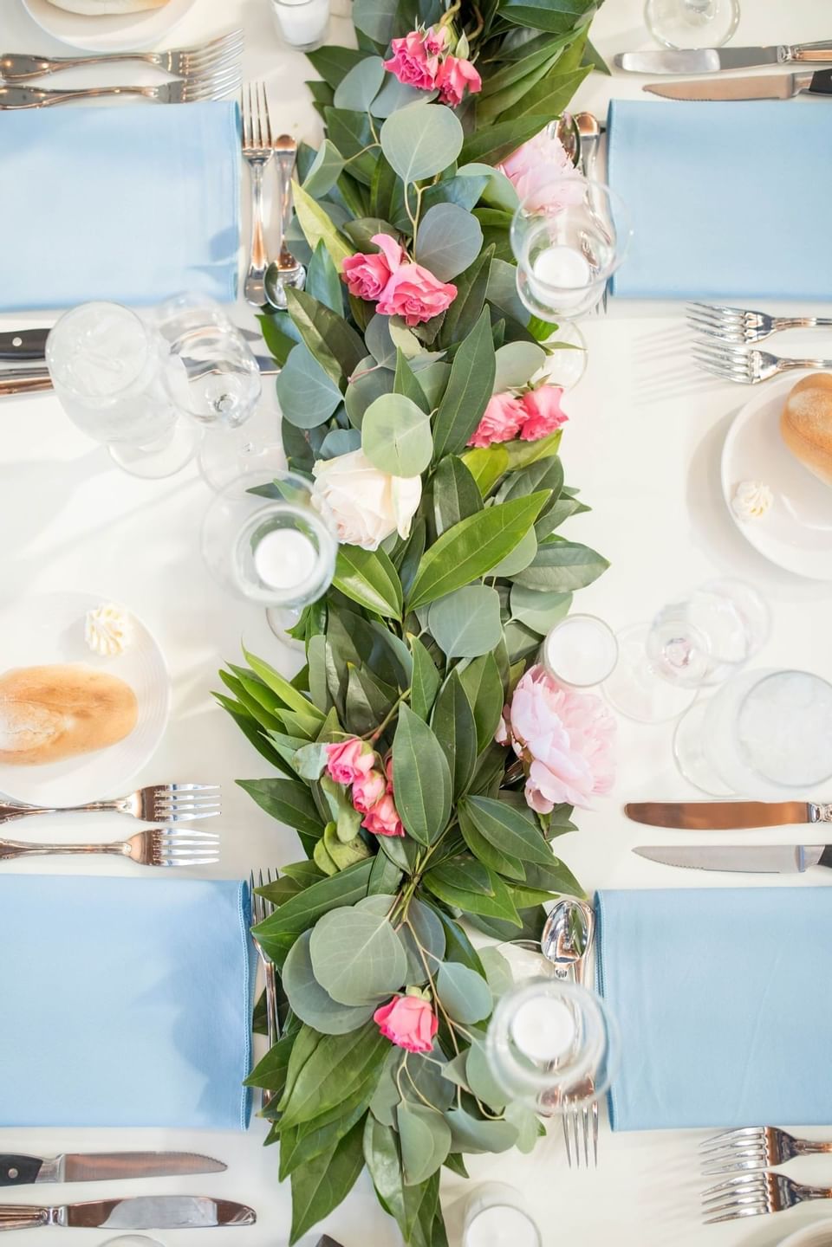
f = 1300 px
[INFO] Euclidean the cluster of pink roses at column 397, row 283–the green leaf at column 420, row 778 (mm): 343
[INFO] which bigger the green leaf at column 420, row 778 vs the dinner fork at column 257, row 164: dinner fork
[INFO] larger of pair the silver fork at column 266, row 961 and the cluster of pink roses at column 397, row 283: silver fork
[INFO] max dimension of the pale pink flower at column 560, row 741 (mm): 102
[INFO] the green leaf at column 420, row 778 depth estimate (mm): 891
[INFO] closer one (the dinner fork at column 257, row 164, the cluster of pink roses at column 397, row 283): cluster of pink roses
